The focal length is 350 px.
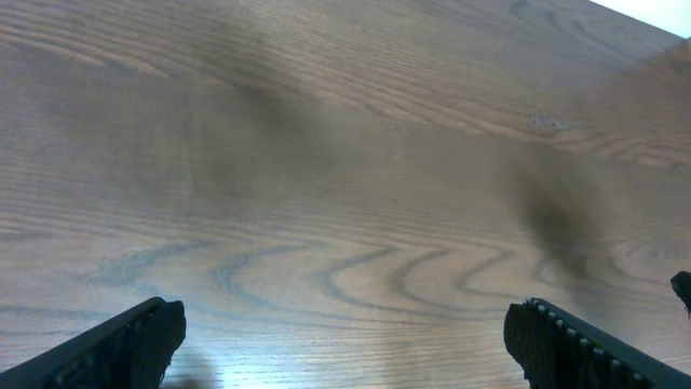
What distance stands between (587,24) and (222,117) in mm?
734

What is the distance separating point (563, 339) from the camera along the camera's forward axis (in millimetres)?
76

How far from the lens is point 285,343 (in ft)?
1.232

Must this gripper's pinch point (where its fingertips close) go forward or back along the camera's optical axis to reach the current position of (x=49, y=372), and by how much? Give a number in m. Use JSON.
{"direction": "back", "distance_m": 0.038}

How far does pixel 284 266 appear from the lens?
0.392 metres

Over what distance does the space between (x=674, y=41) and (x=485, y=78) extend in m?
0.606

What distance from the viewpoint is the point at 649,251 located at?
622 mm

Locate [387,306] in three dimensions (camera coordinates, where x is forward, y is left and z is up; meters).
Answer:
(0.425, -0.047, -0.135)

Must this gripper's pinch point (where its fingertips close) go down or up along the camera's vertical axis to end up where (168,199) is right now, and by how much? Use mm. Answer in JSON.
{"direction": "up", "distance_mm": 29}

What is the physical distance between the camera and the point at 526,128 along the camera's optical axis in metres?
0.572

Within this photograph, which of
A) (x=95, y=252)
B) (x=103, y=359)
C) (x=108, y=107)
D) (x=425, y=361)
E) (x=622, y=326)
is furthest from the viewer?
(x=622, y=326)

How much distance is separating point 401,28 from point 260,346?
0.467 m

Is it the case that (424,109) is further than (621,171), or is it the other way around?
(621,171)

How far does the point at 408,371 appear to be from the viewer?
418 millimetres

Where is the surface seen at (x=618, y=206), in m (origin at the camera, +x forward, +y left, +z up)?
(0.615, -0.478, -0.021)

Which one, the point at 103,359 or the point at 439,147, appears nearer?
the point at 103,359

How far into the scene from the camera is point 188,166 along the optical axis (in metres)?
0.377

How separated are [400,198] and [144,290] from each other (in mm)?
307

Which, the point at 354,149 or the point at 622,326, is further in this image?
the point at 622,326

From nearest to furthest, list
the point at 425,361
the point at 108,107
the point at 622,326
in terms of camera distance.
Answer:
the point at 108,107, the point at 425,361, the point at 622,326

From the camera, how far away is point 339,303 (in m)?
0.405

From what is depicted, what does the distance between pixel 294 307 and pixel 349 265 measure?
80mm

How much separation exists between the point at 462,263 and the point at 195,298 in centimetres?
33.3

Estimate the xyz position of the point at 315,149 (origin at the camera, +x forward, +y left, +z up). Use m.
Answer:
(0.434, 0.040, 0.056)

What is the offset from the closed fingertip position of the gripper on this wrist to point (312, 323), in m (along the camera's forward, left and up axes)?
(0.294, 0.039, -0.109)

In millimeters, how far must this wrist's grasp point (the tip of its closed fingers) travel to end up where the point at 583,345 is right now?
55

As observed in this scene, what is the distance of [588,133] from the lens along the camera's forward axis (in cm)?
62.8
